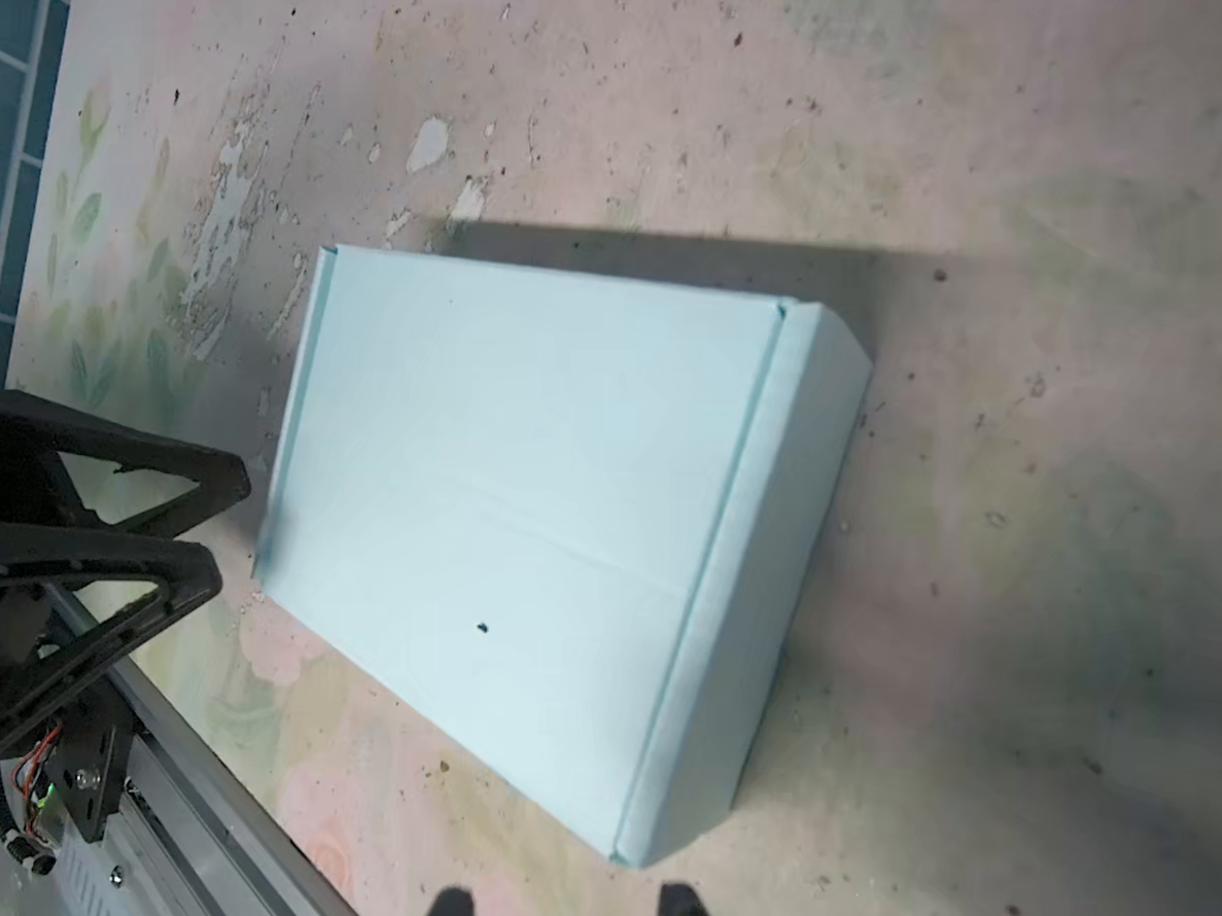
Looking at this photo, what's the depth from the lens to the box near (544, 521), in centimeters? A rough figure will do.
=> Around 15 cm.
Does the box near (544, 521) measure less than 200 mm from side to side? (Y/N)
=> Y.
